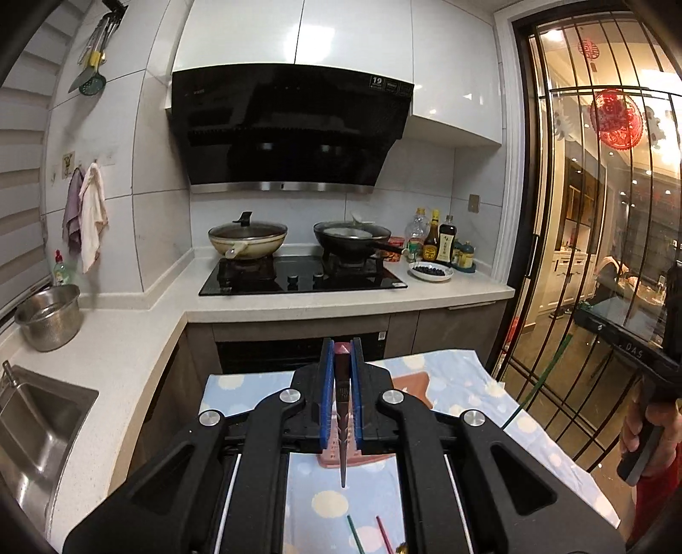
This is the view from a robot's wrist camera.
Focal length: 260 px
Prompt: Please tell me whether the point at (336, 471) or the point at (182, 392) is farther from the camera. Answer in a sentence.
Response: The point at (182, 392) is the more distant one.

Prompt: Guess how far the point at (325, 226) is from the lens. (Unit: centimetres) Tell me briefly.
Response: Close to 107.2 cm.

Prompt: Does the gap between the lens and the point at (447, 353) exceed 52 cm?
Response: Yes.

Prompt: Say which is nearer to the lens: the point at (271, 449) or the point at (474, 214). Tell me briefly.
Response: The point at (271, 449).

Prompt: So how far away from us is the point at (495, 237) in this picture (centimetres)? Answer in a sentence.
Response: Its depth is about 112.1 cm.

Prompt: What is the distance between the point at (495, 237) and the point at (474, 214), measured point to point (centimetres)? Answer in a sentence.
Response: It comes to 20.3 cm.

